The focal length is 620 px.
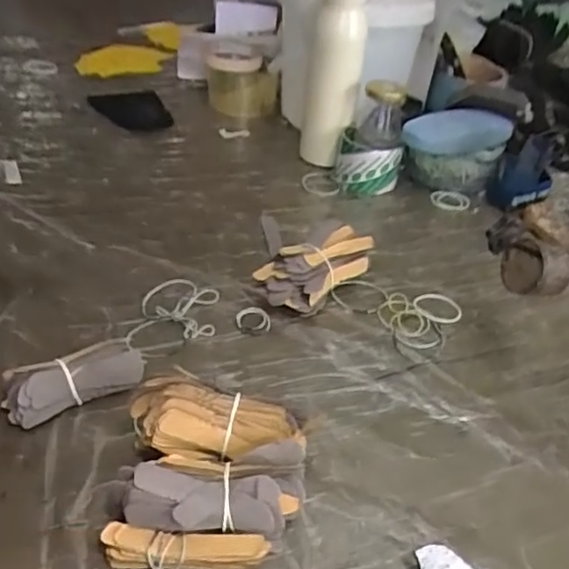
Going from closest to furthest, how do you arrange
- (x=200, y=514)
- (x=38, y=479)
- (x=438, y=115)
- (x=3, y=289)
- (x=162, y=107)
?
(x=200, y=514) → (x=38, y=479) → (x=3, y=289) → (x=438, y=115) → (x=162, y=107)

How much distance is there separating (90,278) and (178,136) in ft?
1.090

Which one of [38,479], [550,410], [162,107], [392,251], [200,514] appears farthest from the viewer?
[162,107]

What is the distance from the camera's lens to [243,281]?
62.6cm

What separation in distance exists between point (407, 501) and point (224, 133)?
0.611 metres

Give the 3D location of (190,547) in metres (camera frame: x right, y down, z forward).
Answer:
(-0.057, 0.161, 0.372)

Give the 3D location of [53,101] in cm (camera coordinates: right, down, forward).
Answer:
(-32.4, -25.4, 91.6)

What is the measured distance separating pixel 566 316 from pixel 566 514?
0.254m

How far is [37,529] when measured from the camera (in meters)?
0.389

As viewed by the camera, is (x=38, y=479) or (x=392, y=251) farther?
(x=392, y=251)

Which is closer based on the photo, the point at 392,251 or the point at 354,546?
the point at 354,546

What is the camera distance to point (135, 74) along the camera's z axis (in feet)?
3.395

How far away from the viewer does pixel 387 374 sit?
0.538m

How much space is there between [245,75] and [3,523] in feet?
2.341

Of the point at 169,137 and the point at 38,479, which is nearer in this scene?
the point at 38,479

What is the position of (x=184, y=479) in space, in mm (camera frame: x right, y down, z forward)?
(-61, 121, 378)

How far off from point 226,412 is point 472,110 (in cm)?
58.1

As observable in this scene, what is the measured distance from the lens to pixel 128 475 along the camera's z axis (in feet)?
1.250

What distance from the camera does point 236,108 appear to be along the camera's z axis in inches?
37.99

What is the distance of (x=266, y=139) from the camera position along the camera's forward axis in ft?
2.966

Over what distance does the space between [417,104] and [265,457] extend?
62.9cm

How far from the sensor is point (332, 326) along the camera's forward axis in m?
0.582

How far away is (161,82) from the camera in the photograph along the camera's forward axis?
103.9 cm
